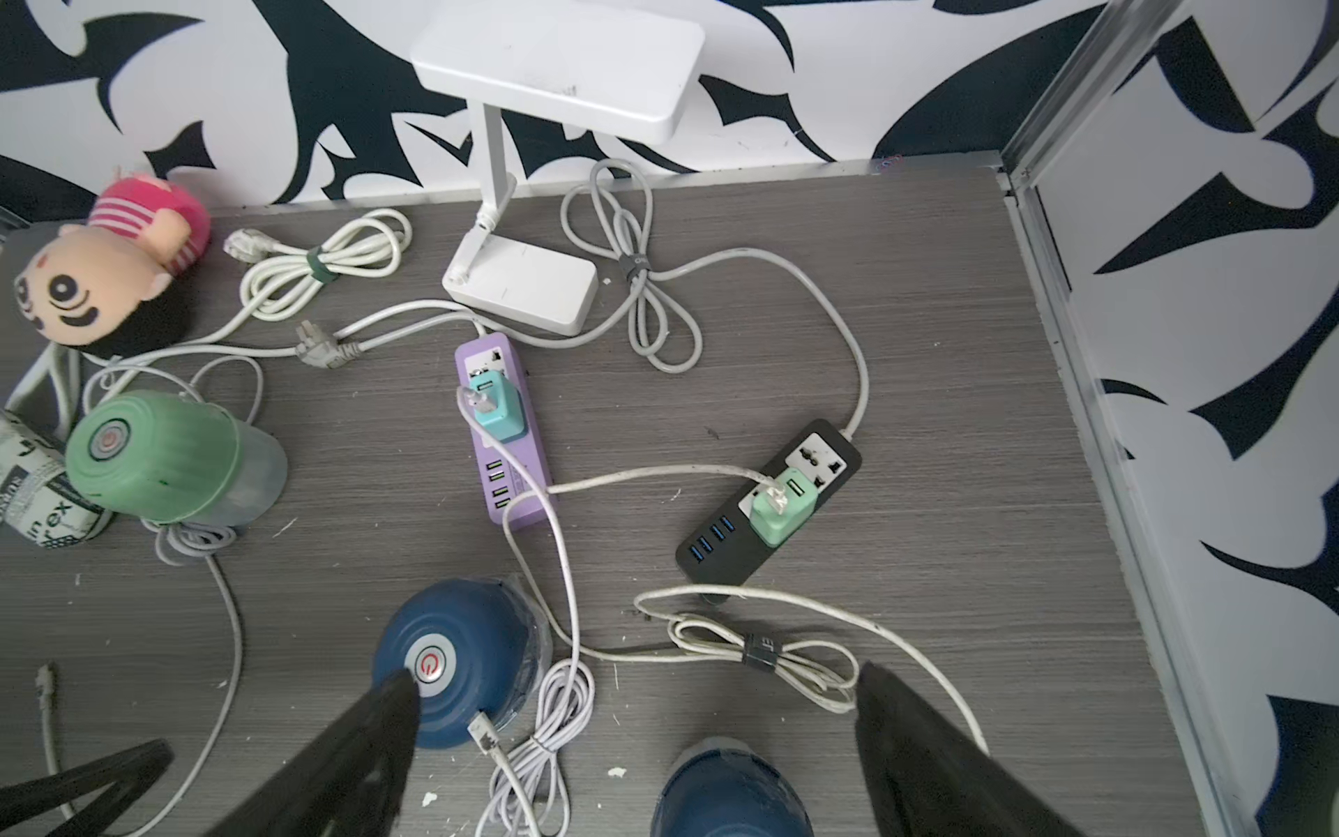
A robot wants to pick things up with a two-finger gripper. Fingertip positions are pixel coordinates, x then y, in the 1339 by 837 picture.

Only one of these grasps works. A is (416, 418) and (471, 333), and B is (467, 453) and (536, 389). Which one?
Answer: B

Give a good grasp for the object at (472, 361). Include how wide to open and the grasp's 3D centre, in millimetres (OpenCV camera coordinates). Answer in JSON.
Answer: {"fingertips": [[474, 499], [552, 431]], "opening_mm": 81, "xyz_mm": [-109, 32, 387]}

